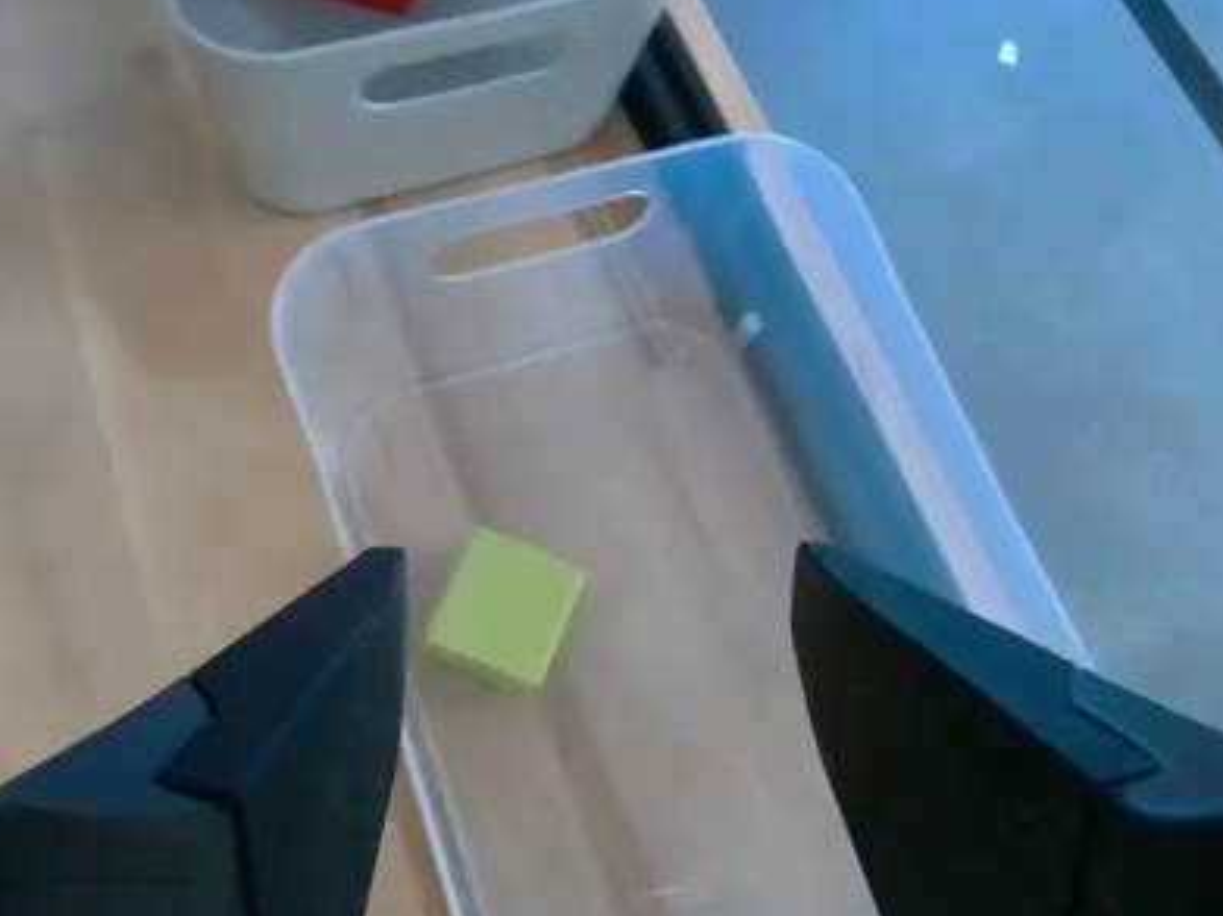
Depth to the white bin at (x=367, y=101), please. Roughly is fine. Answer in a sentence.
The depth of the white bin at (x=367, y=101) is 26 cm.
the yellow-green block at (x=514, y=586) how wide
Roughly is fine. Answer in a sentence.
The real-world width of the yellow-green block at (x=514, y=586) is close to 3 cm.
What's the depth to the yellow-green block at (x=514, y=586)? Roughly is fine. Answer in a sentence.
The camera is separated from the yellow-green block at (x=514, y=586) by 26 cm.
